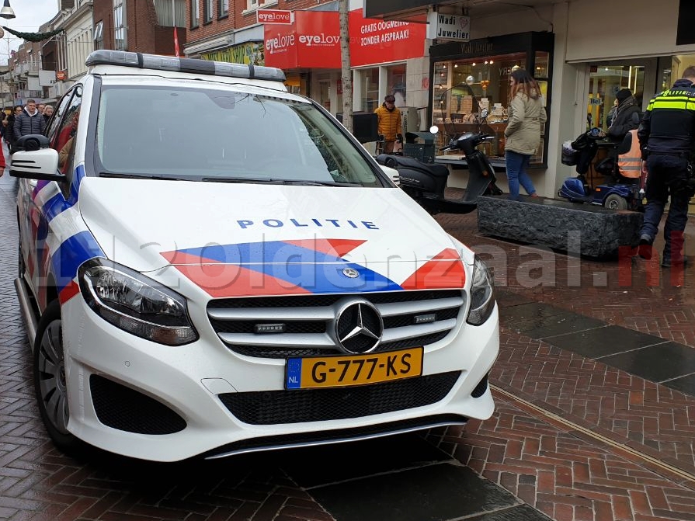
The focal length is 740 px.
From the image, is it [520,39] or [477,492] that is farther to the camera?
[520,39]

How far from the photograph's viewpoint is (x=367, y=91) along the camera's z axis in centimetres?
1995

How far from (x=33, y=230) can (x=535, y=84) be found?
8310mm

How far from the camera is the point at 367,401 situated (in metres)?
3.05

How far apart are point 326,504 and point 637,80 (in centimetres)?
1183

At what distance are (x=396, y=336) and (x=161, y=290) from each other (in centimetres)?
95

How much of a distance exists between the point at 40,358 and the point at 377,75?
56.0 feet

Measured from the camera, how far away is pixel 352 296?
9.69 feet

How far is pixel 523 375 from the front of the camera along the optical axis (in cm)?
488

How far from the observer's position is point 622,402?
175 inches

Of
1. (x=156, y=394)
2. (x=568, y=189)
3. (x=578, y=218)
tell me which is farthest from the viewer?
(x=568, y=189)

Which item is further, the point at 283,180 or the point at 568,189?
the point at 568,189

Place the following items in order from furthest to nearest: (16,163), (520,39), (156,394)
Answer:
(520,39) → (16,163) → (156,394)

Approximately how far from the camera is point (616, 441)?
3905mm

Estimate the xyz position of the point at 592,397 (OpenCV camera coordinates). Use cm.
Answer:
(150, 84, 451)

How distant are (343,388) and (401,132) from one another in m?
14.5

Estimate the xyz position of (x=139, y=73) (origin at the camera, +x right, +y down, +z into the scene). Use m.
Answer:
(-1.32, -1.18, 4.72)

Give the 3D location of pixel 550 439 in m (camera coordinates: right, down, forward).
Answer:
(1.08, 0.95, 3.91)

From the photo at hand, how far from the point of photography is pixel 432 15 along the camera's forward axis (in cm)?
1449

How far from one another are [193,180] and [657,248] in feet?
23.4

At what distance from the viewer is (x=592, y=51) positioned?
12872mm

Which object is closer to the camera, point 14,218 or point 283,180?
point 283,180

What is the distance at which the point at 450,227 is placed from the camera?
10613mm
